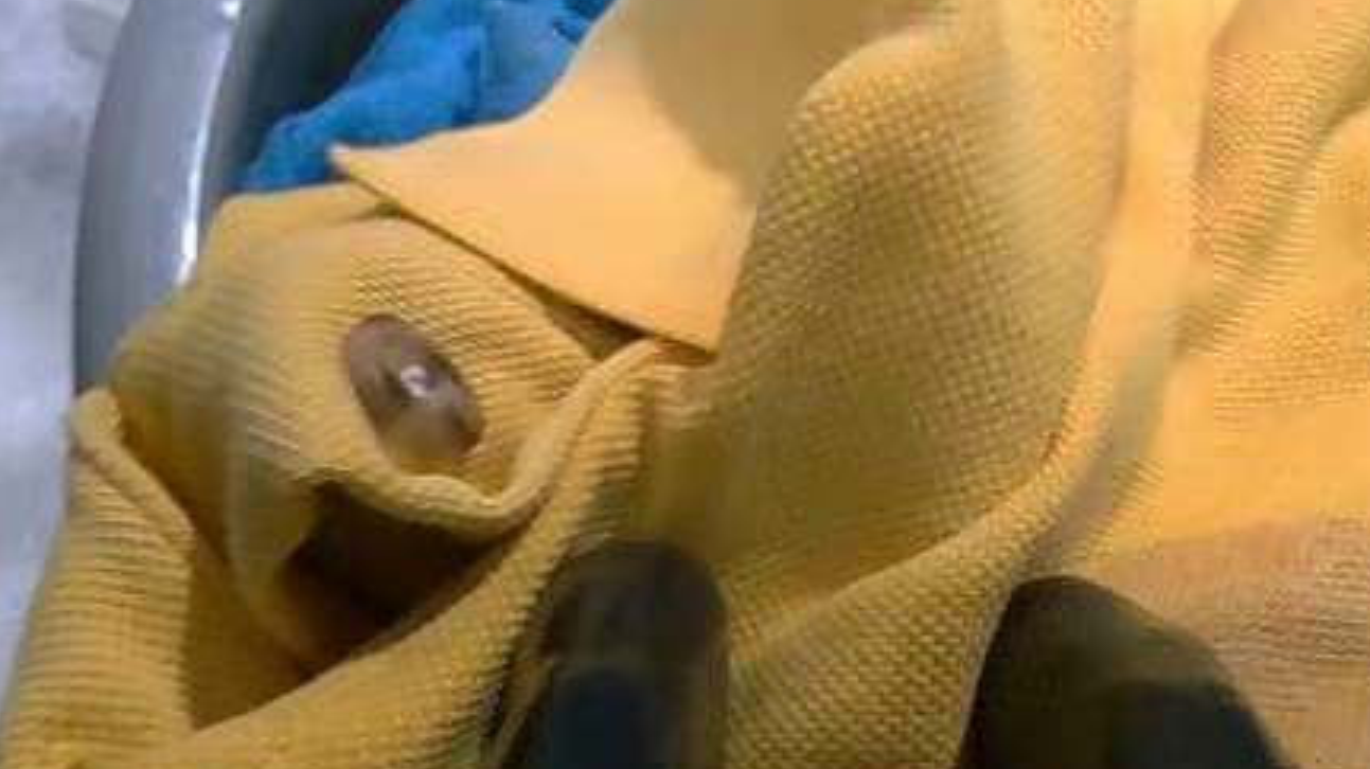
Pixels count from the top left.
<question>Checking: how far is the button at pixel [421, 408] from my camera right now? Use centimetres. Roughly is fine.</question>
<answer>10 centimetres</answer>
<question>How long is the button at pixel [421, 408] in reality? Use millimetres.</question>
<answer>14 millimetres</answer>
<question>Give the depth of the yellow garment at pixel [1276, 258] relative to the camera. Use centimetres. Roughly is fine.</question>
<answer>12 centimetres</answer>
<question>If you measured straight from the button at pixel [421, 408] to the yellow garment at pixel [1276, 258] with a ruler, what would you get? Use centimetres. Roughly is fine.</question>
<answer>8 centimetres</answer>
